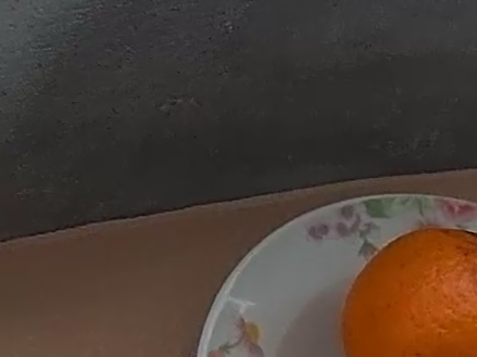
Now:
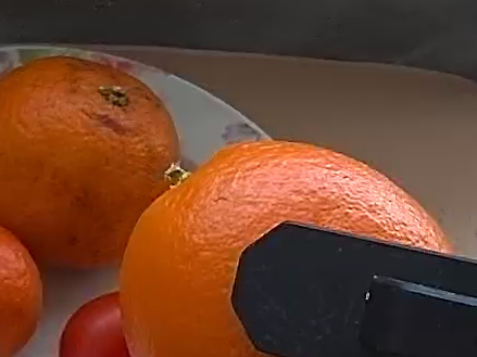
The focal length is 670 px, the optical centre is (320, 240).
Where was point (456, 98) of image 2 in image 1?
out of view
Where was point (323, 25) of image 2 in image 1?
out of view
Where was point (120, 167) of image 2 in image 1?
out of view
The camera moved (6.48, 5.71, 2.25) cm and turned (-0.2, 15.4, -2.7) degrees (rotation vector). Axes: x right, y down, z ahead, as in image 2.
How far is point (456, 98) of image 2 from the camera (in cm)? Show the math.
Same point in image 1: out of view, so can't triangulate
Depth by eye ≈ 40.9 cm
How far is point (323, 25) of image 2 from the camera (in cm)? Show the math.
Same point in image 1: out of view, so can't triangulate
Depth by eye ≈ 33.7 cm
